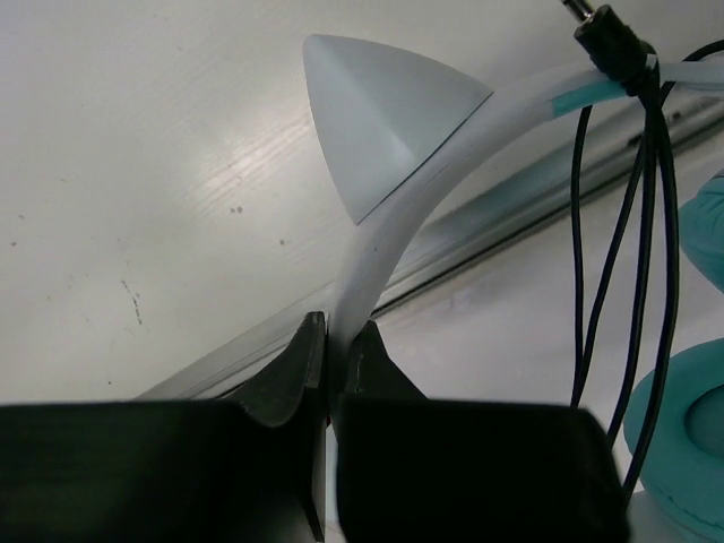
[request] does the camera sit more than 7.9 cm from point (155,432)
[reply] no
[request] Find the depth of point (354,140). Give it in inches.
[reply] 4.5 in
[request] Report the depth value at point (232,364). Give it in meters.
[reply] 0.378 m
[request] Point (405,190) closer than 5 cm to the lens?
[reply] no
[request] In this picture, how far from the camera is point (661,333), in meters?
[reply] 0.296 m
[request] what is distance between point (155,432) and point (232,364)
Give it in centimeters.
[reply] 36.4 cm
